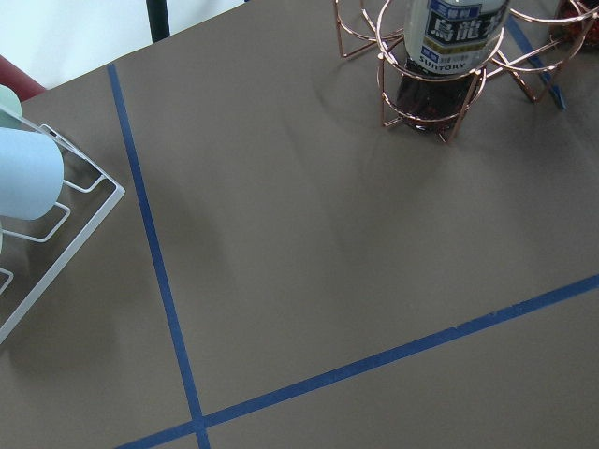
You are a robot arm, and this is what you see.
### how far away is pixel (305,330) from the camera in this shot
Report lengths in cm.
38.0 centimetres or so.

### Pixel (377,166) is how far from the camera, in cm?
It's about 40.6 centimetres away.

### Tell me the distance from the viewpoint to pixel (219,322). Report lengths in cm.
39.5 centimetres.

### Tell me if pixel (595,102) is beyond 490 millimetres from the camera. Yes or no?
no

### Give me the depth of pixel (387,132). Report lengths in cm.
Estimated at 41.2 centimetres.

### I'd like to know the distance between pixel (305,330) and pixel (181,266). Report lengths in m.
Roughly 0.135 metres in a straight line.

